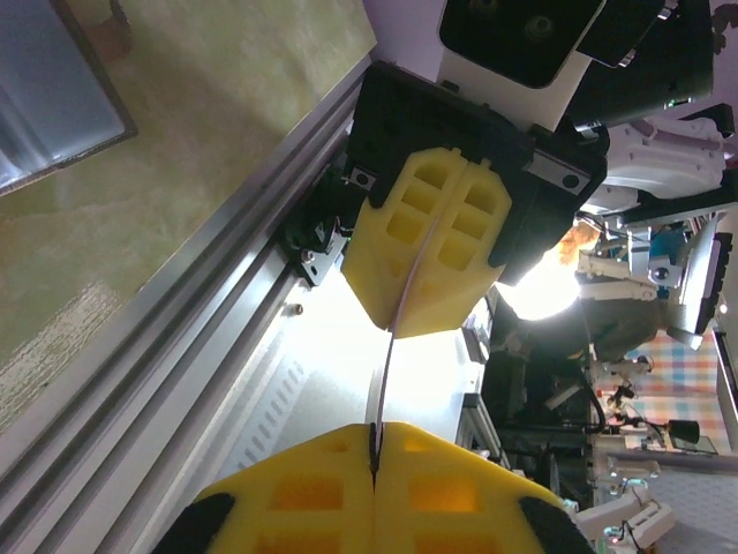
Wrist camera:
Please tell me whether pixel x=476, y=446 or pixel x=491, y=194 is farther from the camera.
A) pixel x=476, y=446 B) pixel x=491, y=194
Answer:
A
Would you say pixel x=130, y=169 is behind pixel x=369, y=480, depth-wise, from the camera's view?
A) Yes B) No
Answer:
A
Which is the closer of the two, pixel x=179, y=206 or pixel x=436, y=212?
A) pixel x=179, y=206 B) pixel x=436, y=212
Answer:
B
Depth estimate for pixel x=464, y=335, please.
A) 82.8 centimetres B) 130.9 centimetres
Answer:
A
Determine the distance from pixel x=179, y=206 to pixel x=130, y=169.
A) 2.0 centimetres B) 2.8 centimetres C) 5.6 centimetres D) 4.0 centimetres
Answer:
D
Based on this photo, what's the distance between pixel x=464, y=335 and pixel x=369, y=480?
A) 130.5 centimetres B) 366.4 centimetres C) 77.8 centimetres D) 218.6 centimetres
Answer:
C
